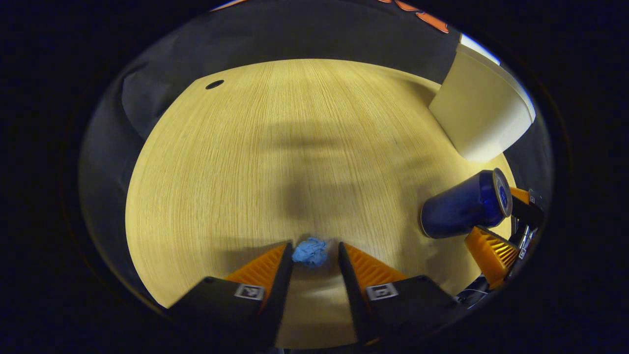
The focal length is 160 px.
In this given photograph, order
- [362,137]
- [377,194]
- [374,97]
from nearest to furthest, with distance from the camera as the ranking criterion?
[377,194] < [362,137] < [374,97]

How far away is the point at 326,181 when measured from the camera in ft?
0.559

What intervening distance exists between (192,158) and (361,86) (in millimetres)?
345

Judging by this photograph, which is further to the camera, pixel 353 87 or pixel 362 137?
pixel 353 87

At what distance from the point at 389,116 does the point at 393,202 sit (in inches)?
6.63

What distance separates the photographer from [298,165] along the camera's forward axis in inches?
6.93

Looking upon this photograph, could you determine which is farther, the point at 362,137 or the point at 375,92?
the point at 375,92

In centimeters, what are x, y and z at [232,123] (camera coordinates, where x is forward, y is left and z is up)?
(20.1, 12.4, 9.7)

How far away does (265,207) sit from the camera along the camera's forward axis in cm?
15.5

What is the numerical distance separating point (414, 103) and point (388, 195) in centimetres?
27.0

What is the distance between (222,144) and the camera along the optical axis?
0.185m

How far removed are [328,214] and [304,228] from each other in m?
0.028

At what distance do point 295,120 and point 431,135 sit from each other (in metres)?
0.240

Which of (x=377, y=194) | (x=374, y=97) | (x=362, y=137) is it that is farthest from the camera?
(x=374, y=97)

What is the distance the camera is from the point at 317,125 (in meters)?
0.204

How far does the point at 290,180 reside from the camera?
0.168 m

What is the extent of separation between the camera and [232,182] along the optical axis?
0.538ft

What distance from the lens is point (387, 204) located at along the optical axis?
0.163 metres

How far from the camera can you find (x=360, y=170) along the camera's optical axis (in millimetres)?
178

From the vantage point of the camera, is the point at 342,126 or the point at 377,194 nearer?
the point at 377,194

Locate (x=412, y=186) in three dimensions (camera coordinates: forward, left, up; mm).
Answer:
(173, -126, -9)

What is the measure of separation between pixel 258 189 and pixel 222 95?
25.7 cm

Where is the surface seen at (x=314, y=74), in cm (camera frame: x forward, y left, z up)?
(27.3, 0.0, 26.2)
